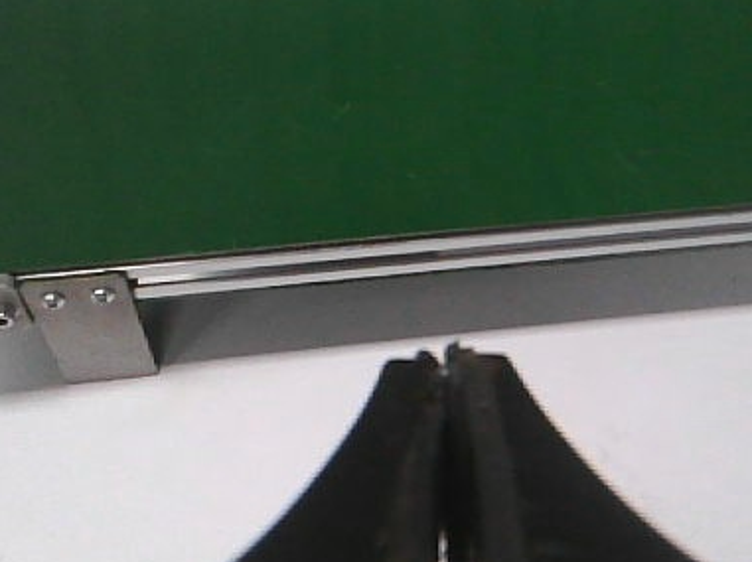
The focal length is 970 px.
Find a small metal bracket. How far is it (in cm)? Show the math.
Pixel: (85, 316)
Opposite edges: (45, 340), (137, 309)
Size in the image = √((137 - 45)² + (340 - 309)²) = 97 px
Actual size ≈ 3.6 cm
Depth = focal length × actual size / size in the image = 970 × 3.6 / 97 = 36.0 cm
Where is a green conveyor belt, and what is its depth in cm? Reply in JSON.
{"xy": [24, 123], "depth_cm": 35.9}
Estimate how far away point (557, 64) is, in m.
0.393
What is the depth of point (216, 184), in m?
0.346
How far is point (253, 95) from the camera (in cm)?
37.4
